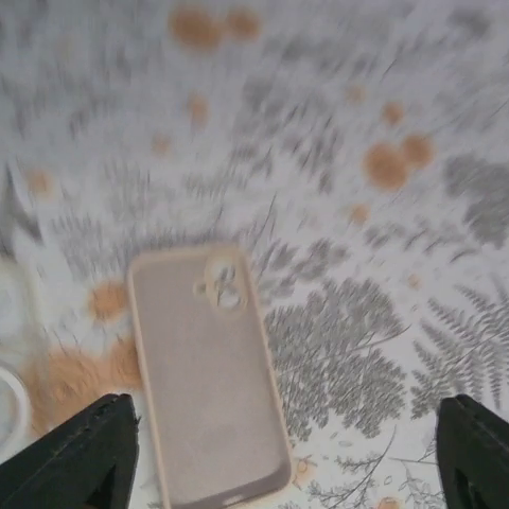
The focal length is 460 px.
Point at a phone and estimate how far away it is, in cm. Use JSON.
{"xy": [210, 387], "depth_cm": 27.4}
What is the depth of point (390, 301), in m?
0.34
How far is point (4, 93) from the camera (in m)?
0.28
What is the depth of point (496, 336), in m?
0.37
